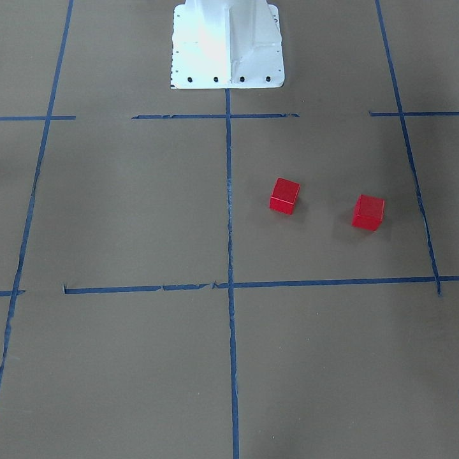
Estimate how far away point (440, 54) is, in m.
1.109
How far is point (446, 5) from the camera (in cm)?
118.1
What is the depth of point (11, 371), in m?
0.757
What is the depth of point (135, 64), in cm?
105.1
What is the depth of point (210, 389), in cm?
75.8
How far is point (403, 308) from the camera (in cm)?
83.0
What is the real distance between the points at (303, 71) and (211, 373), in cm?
72.4
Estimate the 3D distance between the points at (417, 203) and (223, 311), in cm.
46.3
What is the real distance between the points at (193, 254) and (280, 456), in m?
0.389
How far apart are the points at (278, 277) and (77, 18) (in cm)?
83.8
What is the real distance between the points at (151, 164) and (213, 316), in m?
0.356
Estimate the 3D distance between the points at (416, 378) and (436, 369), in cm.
4.0
